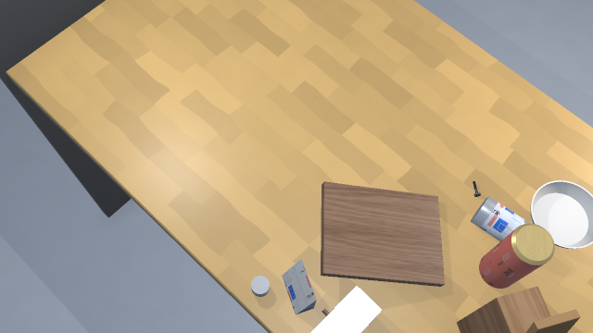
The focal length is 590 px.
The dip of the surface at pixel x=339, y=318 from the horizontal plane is 0 deg.
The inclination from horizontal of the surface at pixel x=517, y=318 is 0 deg.
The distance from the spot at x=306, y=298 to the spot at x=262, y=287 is 0.063 meters.
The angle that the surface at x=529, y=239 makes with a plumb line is 90 deg.
